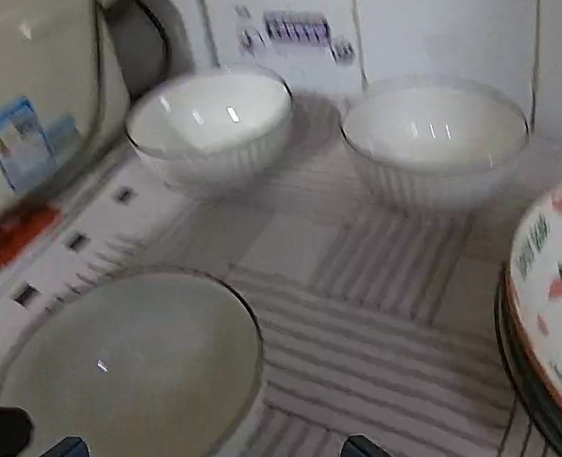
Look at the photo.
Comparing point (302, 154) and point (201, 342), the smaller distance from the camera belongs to point (201, 342).
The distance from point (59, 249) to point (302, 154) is 19.9cm.
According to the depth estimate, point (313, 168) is 39.6cm from the camera.
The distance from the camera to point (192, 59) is 52.7cm.
